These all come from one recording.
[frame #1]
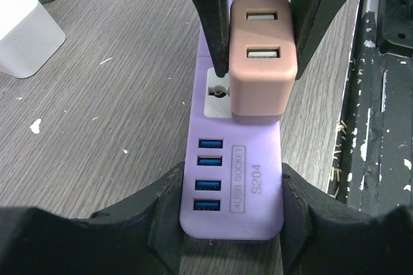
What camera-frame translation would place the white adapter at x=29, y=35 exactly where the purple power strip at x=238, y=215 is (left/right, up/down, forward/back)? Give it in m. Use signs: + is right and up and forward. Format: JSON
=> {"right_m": 0.139, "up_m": -0.104, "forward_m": -0.050}
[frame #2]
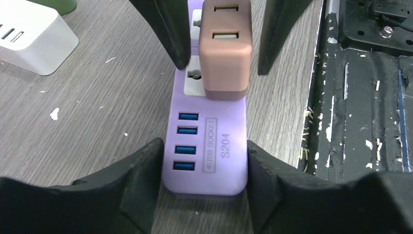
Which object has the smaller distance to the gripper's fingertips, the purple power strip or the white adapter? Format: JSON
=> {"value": "purple power strip"}
